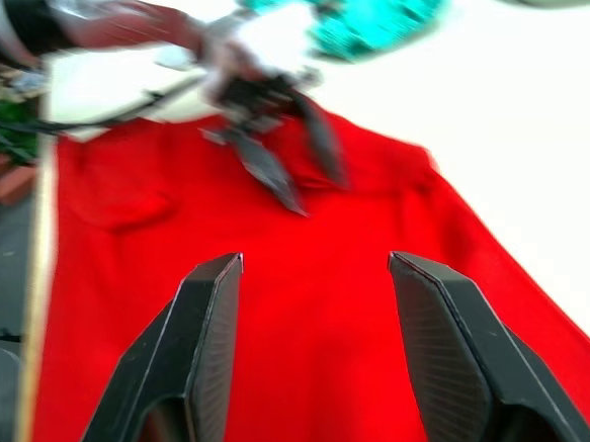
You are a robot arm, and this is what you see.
I'm trying to figure out how much farther back pixel x=137, y=247 is than pixel x=68, y=344. Any idea?
Along the optical axis, pixel x=137, y=247 lies beyond pixel x=68, y=344 by 4.7 centimetres.
Distance from pixel x=270, y=45 to pixel x=137, y=247?
In the real scene, pixel x=137, y=247 and pixel x=270, y=45 are separated by 15.6 centimetres, point to point.
distance pixel x=124, y=256 and pixel x=269, y=102
The 3D distance between pixel x=124, y=256 and pixel x=269, y=102 comes to 14.0 centimetres.
Am I right that pixel x=504, y=279 is closer to the camera than pixel x=269, y=102, or not?
Yes.
I want to know how far pixel x=462, y=256 is from the camera.
From the lens, pixel x=462, y=256 is about 22.0 centimetres away.
